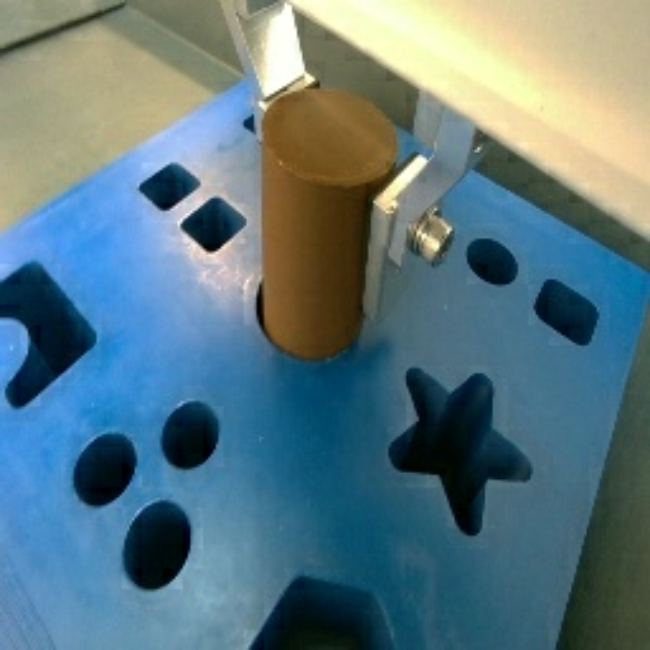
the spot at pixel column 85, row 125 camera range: 0.313 metres
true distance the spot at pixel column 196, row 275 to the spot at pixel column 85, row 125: 0.227 metres
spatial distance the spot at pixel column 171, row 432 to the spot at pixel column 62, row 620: 0.047 metres
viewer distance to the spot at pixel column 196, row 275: 0.163 metres
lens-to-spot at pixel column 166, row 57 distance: 0.374 metres
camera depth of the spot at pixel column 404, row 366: 0.145 metres
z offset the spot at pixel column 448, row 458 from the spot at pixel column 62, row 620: 0.056 metres
